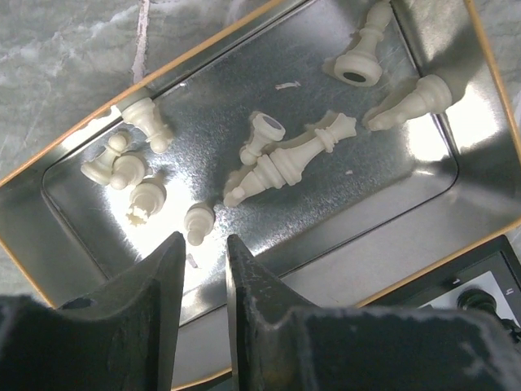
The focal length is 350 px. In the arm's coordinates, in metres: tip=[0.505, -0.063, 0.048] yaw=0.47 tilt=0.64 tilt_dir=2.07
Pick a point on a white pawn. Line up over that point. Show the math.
White pawn: at (430, 99)
Going straight down, the gripper lands at: (209, 216)
Offset right in the picture: about 0.096 m
Offset up in the picture: about 0.059 m
Picture right, in the arm's axes = (cos(yaw), sin(yaw)) = (cos(0.47), sin(0.47)) = (0.892, 0.453)
Picture up, in the arm's axes = (-sin(yaw), cos(yaw)) = (-0.453, 0.892)
Move = offset right * picture right + offset up * picture up = 0.096 * (0.892, 0.453) + 0.059 * (-0.453, 0.892) = (0.059, 0.096) m
New position = tip + move = (0.505, -0.063) + (0.059, 0.096) = (0.564, 0.033) m
Length of the move = sqrt(0.059^2 + 0.096^2) = 0.113 m
Lined up to begin with (within 0.02 m)? 0.113 >= 0.02, so no
